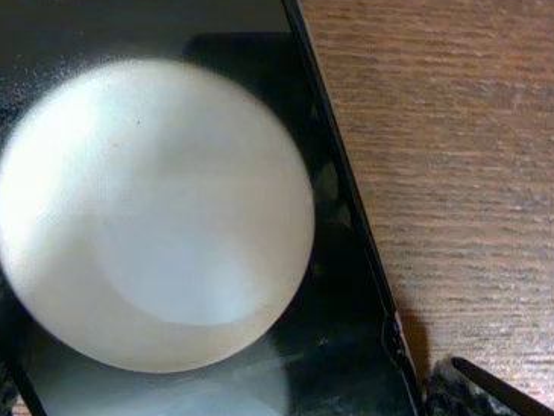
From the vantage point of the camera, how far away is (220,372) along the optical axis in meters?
0.09

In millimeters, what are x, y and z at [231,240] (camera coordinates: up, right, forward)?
(-6, -8, 84)

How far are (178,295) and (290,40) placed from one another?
0.156 feet

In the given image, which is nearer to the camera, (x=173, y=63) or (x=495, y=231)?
(x=173, y=63)

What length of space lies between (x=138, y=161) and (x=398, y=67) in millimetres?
51

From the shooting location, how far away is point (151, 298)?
84mm

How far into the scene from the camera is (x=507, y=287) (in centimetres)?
10.5

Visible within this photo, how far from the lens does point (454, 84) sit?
0.315 feet

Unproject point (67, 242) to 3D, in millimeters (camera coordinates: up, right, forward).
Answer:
(-6, -36, 81)

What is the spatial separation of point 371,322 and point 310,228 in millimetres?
22

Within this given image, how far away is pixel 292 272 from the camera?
0.289ft

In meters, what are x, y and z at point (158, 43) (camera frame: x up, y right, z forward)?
(0.027, -0.020, 0.080)

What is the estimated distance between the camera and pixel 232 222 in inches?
3.27

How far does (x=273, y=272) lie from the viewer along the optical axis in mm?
87

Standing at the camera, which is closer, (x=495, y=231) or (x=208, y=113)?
(x=208, y=113)

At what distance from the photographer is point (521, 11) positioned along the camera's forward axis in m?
0.10

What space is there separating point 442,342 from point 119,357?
0.215 ft

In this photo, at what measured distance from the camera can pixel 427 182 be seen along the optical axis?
9.9cm

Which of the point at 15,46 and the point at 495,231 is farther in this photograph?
the point at 495,231

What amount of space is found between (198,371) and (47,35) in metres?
0.06

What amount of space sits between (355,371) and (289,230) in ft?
0.10
